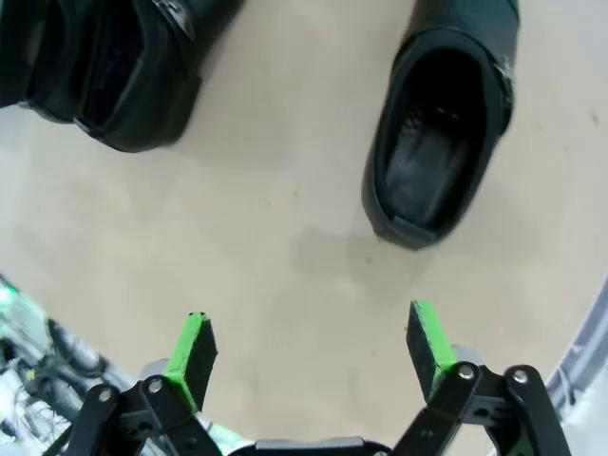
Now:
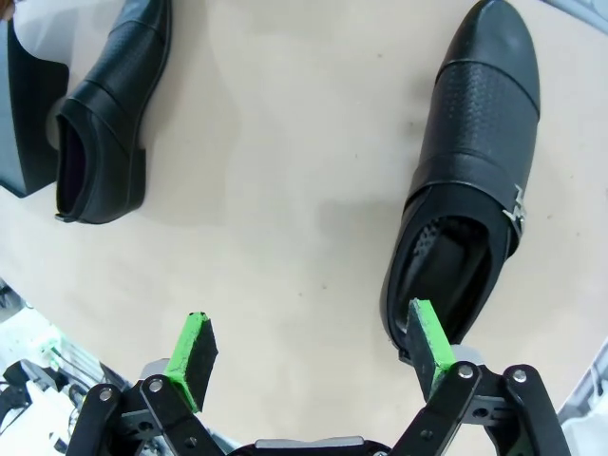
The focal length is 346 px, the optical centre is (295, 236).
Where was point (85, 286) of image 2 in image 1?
[43, 221]
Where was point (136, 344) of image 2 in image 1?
[85, 282]
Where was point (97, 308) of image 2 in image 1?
[51, 245]
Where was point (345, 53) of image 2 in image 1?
out of view
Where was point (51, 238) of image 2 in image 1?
[17, 175]
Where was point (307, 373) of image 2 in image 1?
[268, 301]
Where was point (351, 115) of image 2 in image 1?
[338, 23]
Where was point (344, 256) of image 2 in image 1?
[320, 159]
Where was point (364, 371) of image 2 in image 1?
[334, 296]
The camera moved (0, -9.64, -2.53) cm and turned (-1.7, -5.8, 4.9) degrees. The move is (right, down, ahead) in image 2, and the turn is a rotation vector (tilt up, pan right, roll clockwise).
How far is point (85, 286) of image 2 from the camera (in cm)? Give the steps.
Match in image 1: (43, 221)
Lens distortion: too large to triangulate
Depth ≈ 54.7 cm
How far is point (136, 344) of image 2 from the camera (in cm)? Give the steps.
Match in image 1: (85, 282)
Lens distortion: too large to triangulate
Depth ≈ 50.3 cm
